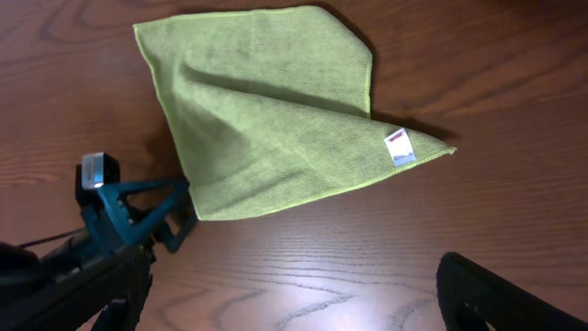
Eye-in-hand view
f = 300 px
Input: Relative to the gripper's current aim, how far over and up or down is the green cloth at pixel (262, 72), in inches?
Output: 1.5 inches left / 0.9 inches up
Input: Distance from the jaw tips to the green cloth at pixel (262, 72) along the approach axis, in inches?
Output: 11.9 inches
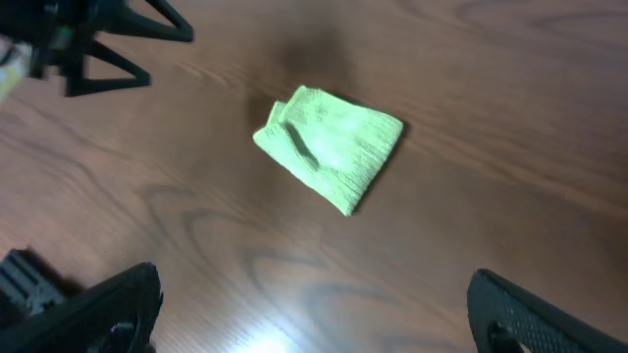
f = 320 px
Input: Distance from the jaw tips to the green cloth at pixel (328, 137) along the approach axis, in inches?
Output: 12.1 inches
